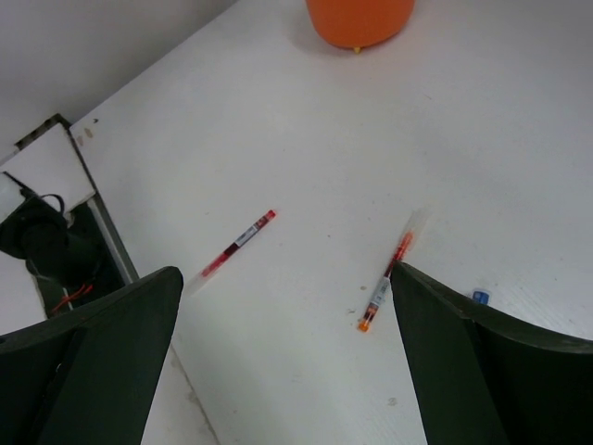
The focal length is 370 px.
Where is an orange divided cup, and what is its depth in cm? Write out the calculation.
Location: (348, 23)
Endpoints: (314, 25), (403, 25)
Size in pixels = 403 - 314 = 89 px
Real size: about 11.8 cm
Distance from the camera = focal length * real size / size in pixels = 370 * 11.8 / 89 = 49.1 cm
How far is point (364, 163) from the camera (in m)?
0.438
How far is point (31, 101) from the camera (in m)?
0.601
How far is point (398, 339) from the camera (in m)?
0.350
